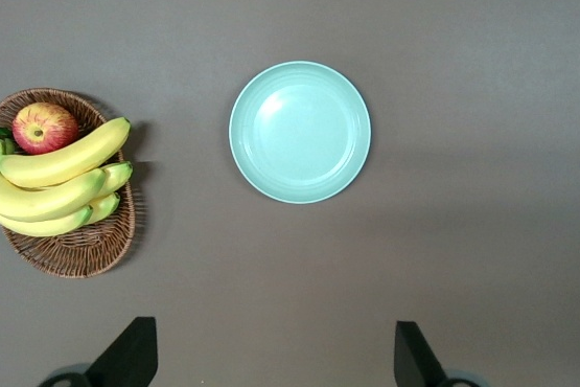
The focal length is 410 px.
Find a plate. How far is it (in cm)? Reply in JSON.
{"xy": [300, 123], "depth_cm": 58.2}
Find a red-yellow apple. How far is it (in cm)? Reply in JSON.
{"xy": [44, 128], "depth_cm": 52.6}
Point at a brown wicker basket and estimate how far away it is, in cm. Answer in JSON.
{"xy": [88, 251], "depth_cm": 62.1}
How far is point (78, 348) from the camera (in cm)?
66.9
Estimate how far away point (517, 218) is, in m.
0.610
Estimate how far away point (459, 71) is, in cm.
57.0
